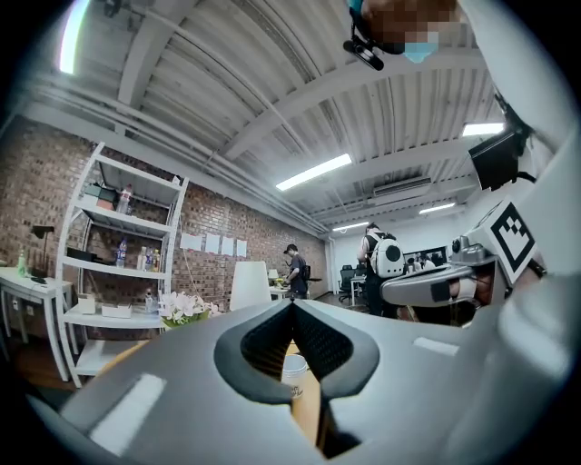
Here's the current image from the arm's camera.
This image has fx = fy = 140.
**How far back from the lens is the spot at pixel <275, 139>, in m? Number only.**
1.83

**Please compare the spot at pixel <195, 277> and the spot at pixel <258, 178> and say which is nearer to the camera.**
spot at pixel <195, 277>

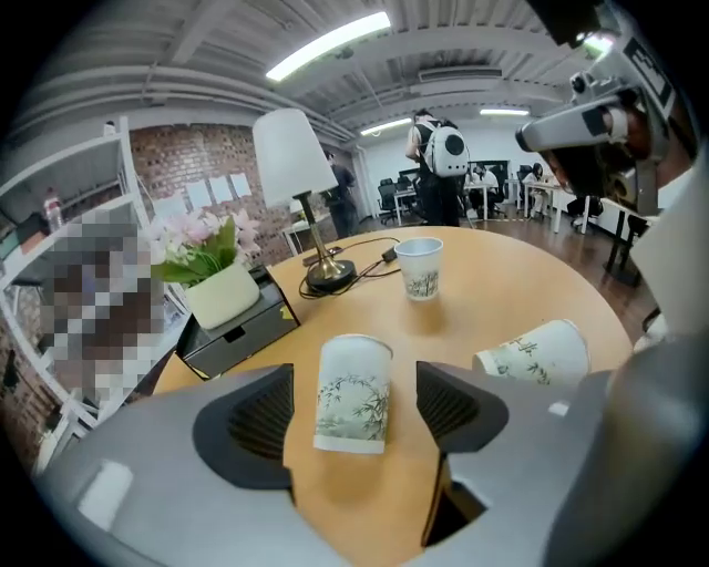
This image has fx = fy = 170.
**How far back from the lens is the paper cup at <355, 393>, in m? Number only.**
0.11

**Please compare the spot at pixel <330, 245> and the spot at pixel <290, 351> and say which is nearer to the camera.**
spot at pixel <290, 351>

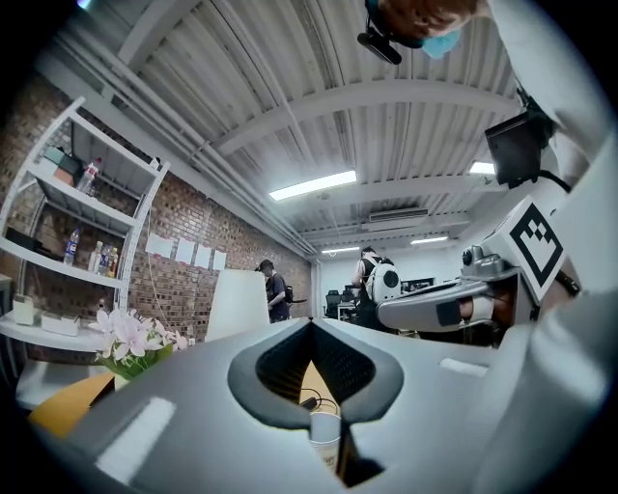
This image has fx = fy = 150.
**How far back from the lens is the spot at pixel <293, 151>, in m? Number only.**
1.86

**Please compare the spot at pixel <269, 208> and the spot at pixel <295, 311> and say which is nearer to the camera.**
spot at pixel <269, 208>

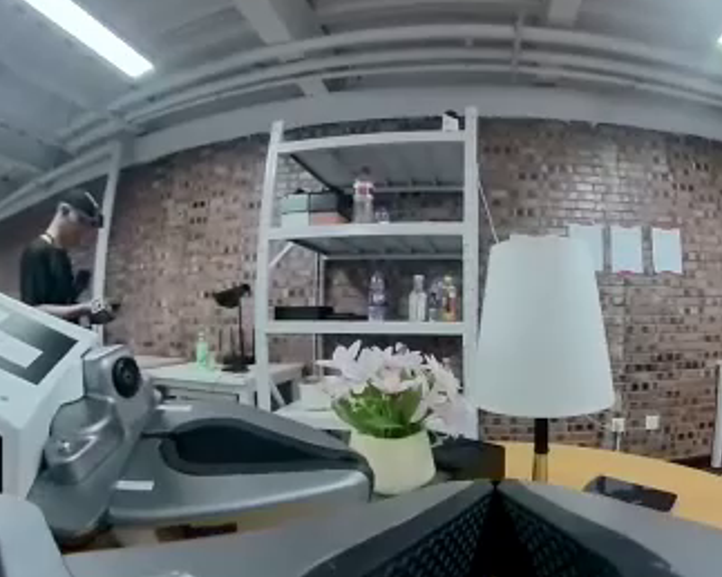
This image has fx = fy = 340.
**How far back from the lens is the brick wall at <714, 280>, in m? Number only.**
1.31

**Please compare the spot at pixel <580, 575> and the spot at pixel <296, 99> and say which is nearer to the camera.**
spot at pixel <580, 575>

